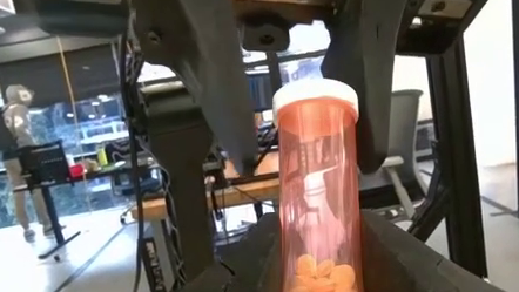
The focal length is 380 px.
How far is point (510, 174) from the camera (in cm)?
369.3
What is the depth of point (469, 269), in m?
0.484
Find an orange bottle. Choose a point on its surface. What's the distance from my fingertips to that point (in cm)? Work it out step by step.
Where the fingertips would meet: pixel (316, 230), depth ≈ 11.0 cm
Orange bottle: pixel (315, 103), depth ≈ 10.7 cm
Ahead = object depth - fingertip depth = 10.7 - 11.0 = -0.3 cm
Right of the fingertips ≈ 0.0 cm
Down from the fingertips ≈ -3.6 cm
Straight-line distance = sqrt(ahead^2 + right^2 + down^2) = sqrt((-0.3)^2 + 0.0^2 + (-3.6)^2) = 3.6 cm
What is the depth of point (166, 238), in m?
1.832
